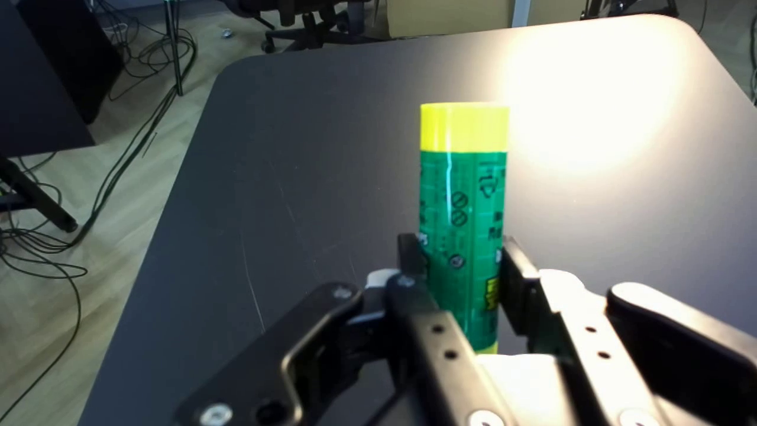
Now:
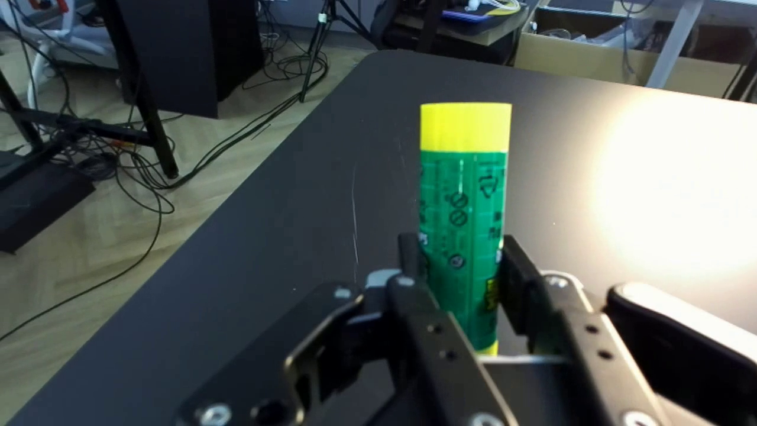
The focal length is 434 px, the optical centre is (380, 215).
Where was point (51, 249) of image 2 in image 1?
out of view
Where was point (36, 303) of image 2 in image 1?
out of view
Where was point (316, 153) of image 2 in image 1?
[196, 235]
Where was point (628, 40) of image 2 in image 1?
out of view
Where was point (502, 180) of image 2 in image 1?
moved
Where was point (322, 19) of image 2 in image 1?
out of view
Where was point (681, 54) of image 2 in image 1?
out of view
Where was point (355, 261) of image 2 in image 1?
hidden
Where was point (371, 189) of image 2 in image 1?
[267, 262]
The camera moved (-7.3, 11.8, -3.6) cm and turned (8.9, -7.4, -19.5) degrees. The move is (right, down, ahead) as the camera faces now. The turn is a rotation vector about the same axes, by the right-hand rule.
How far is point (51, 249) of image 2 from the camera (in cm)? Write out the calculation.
In image 1: out of view, so can't triangulate
Estimated depth ≈ 147.4 cm
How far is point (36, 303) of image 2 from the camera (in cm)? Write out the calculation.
In image 1: out of view, so can't triangulate
Estimated depth ≈ 131.7 cm
